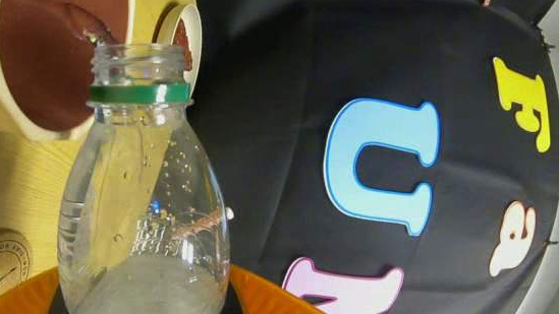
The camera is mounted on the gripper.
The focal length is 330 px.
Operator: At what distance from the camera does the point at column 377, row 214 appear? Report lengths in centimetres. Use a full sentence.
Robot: Relative to the camera, the point at column 377, row 214 sits at a depth of 70.3 cm.
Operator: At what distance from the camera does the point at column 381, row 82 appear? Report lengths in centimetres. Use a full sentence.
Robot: Relative to the camera, the point at column 381, row 82 sits at a depth of 78.5 cm.
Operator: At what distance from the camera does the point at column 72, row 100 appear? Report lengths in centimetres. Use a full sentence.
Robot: Relative to the camera, the point at column 72, row 100 sits at a depth of 10.4 cm.
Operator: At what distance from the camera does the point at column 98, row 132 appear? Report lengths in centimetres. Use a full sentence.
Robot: Relative to the camera, the point at column 98, row 132 sits at a depth of 8.7 cm.
